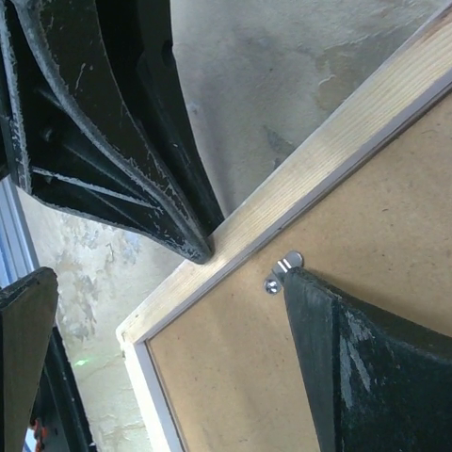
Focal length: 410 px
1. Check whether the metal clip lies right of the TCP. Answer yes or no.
Yes
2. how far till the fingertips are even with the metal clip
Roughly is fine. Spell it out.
Seven millimetres
